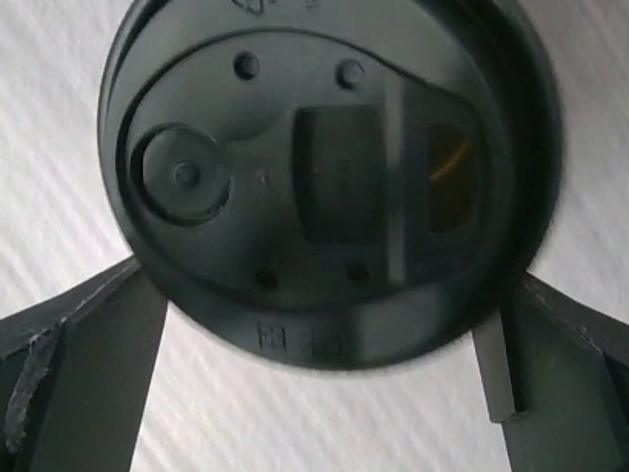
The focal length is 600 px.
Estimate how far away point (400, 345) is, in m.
0.110
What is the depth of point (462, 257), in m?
0.103
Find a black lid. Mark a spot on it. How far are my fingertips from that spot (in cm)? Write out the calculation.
Where the fingertips would meet: pixel (318, 270), depth ≈ 14.9 cm
Black lid: pixel (329, 109), depth ≈ 10.0 cm
Ahead = object depth − fingertip depth = 10.0 − 14.9 = -4.9 cm
Right of the fingertips ≈ 0.3 cm
Down from the fingertips ≈ -3.2 cm
Distance = √(ahead² + right² + down²) = √((-4.9)² + 0.3² + (-3.2)²) = 5.9 cm
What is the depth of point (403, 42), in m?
0.094
